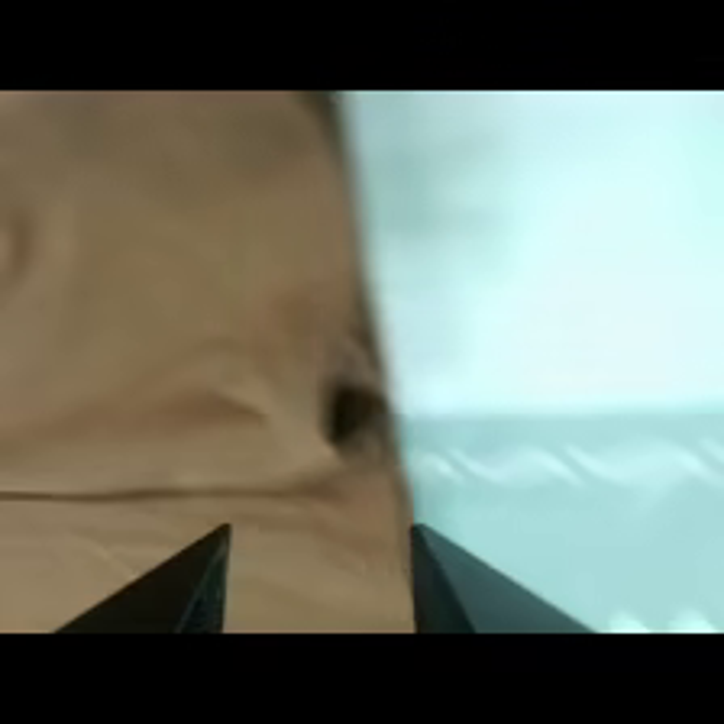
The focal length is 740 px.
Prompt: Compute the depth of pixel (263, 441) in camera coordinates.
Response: The camera is 26.9 cm from pixel (263, 441).

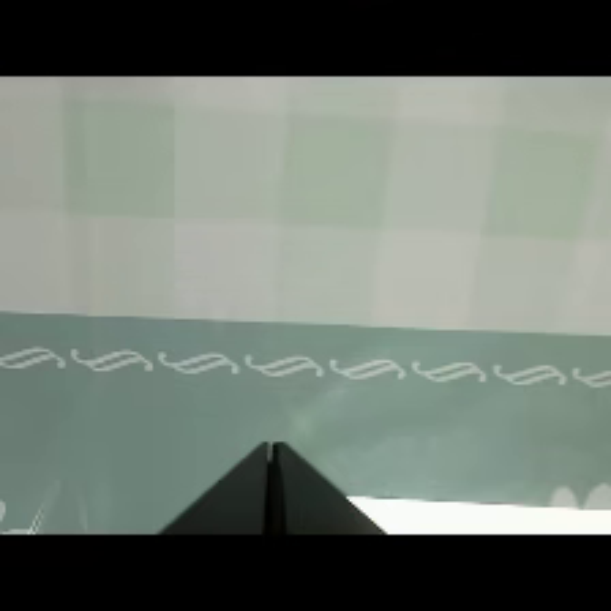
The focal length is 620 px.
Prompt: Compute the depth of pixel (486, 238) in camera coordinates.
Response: The camera is 26.0 cm from pixel (486, 238).

